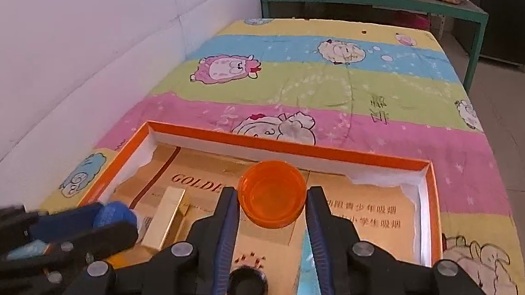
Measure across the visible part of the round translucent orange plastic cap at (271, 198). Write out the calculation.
Physical size ≈ 3.1 cm
Opposite edges: (271, 160), (271, 228)
Apparent size = 228 − 160 = 68 px
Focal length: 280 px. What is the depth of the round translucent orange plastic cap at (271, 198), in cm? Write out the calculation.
Distance from the camera = focal length × physical size ÷ apparent size = 280 × 3.1 ÷ 68 = 12.8 cm
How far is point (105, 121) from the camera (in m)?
0.352
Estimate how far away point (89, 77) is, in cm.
31.6
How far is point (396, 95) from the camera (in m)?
0.374
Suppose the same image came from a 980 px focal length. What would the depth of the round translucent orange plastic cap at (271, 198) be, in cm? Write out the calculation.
Distance from the camera = focal length × physical size ÷ apparent size = 980 × 3.1 ÷ 68 = 44.7 cm
